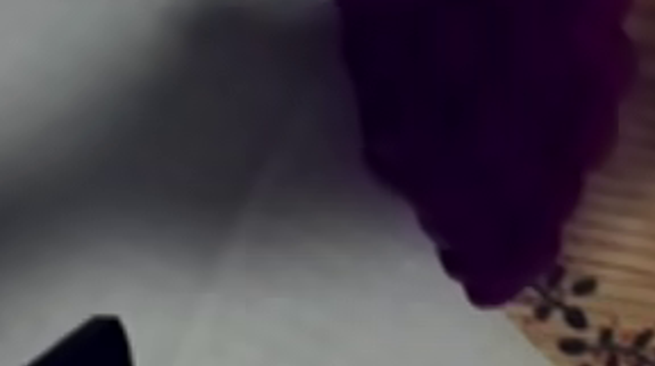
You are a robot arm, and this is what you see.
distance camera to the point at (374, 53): 18.3 centimeters.
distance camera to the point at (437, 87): 17.6 centimeters.
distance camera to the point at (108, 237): 24.8 centimeters.
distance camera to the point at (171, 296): 25.3 centimeters.
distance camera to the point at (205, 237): 24.7 centimeters.
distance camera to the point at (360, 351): 25.6 centimeters.
